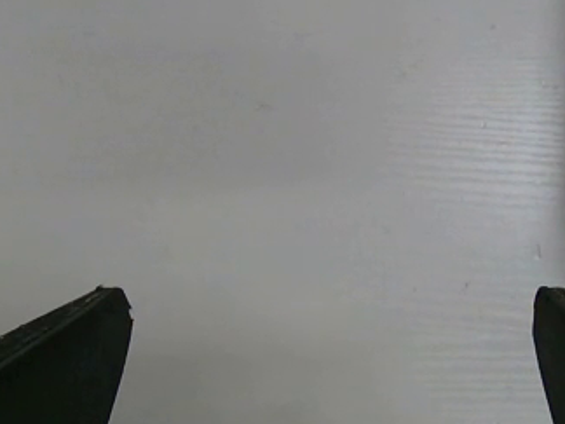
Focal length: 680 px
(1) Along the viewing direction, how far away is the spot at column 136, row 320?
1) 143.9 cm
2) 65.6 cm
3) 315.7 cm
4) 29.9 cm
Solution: 4
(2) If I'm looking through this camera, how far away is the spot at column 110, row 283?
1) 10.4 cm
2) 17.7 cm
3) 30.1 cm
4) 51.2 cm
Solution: 3
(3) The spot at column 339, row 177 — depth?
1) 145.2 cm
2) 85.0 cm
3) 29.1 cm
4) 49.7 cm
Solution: 3
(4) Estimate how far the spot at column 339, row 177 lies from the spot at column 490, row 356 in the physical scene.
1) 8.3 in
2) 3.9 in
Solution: 2
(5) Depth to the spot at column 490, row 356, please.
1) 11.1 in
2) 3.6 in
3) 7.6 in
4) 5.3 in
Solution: 1
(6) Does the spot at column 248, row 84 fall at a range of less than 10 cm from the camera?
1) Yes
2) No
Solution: 2
